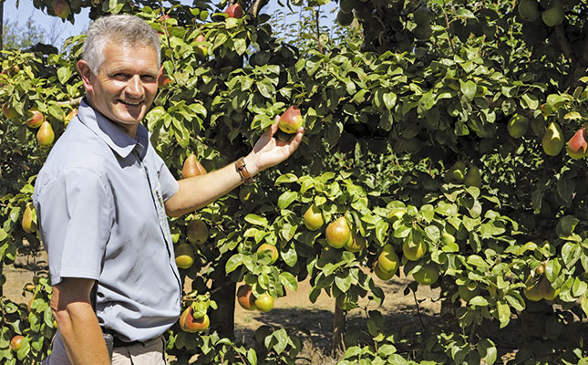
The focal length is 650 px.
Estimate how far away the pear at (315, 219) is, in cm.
264.1
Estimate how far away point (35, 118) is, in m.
3.064
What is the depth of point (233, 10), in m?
3.252
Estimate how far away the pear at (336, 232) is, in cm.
259.6
